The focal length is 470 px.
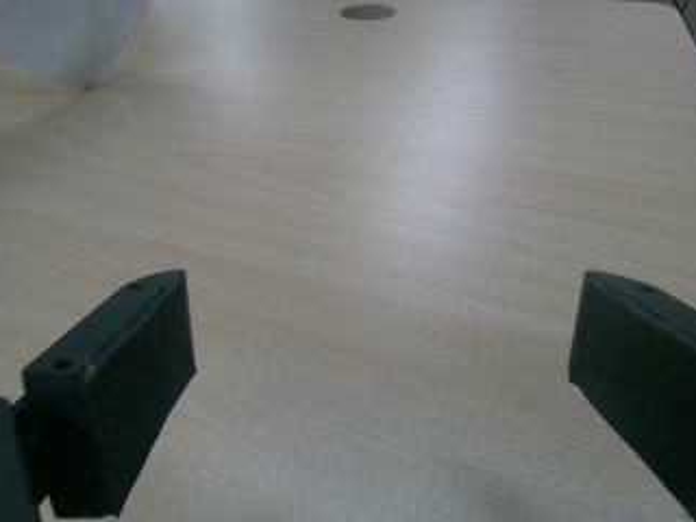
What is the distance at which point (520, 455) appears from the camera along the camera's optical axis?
4.98 inches

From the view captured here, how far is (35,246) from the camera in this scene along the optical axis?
0.194 meters

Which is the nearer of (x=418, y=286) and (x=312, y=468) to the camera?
(x=312, y=468)

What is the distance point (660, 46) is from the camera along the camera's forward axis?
33.6cm

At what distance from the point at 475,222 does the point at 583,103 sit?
0.445 feet

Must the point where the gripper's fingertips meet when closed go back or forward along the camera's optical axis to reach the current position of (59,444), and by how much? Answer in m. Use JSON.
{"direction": "back", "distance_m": 0.049}

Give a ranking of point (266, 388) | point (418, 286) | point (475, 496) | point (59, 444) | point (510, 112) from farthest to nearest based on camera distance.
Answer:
point (510, 112), point (418, 286), point (266, 388), point (475, 496), point (59, 444)

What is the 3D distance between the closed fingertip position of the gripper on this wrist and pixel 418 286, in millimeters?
63

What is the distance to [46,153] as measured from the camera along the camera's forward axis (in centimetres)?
25.0

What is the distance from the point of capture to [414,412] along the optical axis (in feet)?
0.447

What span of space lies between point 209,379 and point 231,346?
0.52 inches

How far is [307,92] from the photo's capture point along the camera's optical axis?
29.7 centimetres

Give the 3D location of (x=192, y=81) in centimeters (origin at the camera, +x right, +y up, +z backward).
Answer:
(-10.5, 12.1, -31.4)

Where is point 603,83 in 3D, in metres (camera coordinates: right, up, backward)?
(0.158, 0.110, -0.295)

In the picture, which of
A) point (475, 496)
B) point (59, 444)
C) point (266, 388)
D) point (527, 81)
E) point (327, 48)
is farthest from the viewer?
point (327, 48)

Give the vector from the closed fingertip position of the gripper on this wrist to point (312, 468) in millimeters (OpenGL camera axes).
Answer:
(-16, -49, -13)

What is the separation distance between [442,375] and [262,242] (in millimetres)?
90

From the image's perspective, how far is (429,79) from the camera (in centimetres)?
30.7

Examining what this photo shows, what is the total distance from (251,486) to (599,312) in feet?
0.306

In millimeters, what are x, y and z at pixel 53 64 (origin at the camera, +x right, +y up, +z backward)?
(-185, 124, -290)

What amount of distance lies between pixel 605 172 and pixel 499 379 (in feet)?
0.437

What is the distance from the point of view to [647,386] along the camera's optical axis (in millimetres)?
76

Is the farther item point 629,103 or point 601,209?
point 629,103

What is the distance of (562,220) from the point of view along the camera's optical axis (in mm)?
198

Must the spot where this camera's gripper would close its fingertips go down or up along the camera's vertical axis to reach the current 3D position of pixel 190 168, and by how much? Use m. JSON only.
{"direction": "up", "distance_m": 0.053}

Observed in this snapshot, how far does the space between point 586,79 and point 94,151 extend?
296 millimetres

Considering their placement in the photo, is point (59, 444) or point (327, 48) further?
point (327, 48)
